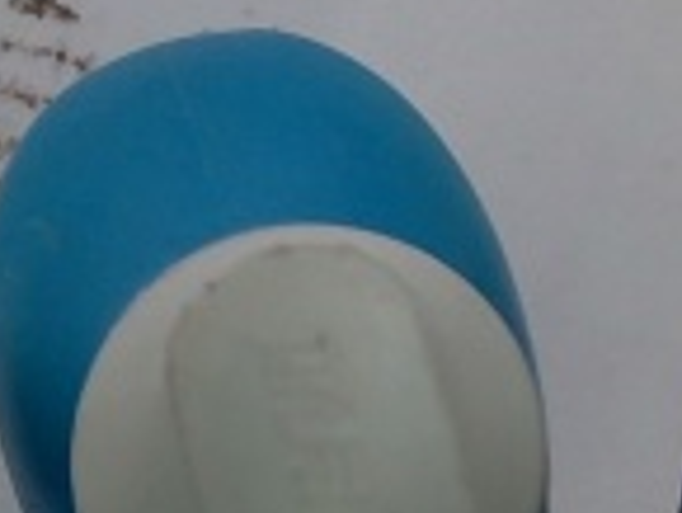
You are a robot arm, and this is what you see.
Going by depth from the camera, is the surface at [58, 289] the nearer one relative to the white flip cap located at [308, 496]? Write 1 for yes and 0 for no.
0
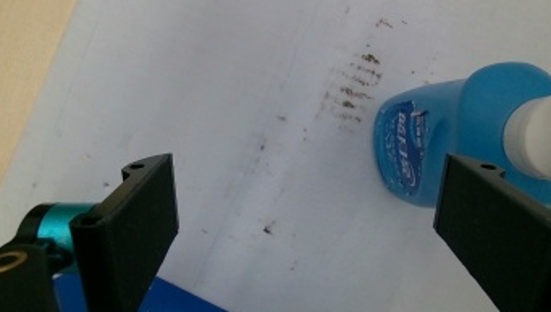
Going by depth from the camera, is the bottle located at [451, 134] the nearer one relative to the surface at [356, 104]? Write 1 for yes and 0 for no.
1
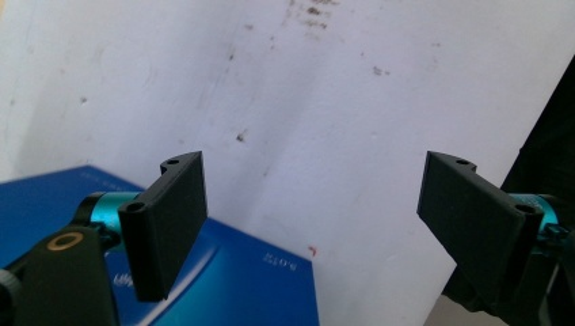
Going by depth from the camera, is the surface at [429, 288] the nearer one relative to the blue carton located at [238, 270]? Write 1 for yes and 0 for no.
0
